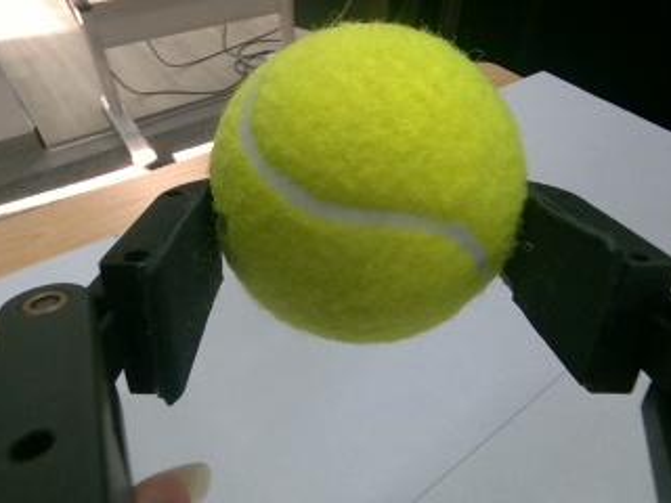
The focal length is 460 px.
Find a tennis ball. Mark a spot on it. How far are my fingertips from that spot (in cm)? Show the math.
Where the fingertips would meet: at (352, 231), depth ≈ 10.8 cm
Tennis ball: at (368, 187), depth ≈ 6.5 cm
Forward = object depth − fingertip depth = 6.5 − 10.8 = -4.3 cm
Right of the fingertips ≈ 0.0 cm
Down from the fingertips ≈ -0.4 cm
Total distance = √(forward² + right² + down²) = √((-4.3)² + 0.0² + (-0.4)²) = 4.3 cm
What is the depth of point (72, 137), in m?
1.669
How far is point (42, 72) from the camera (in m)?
2.007
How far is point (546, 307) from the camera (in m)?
0.089
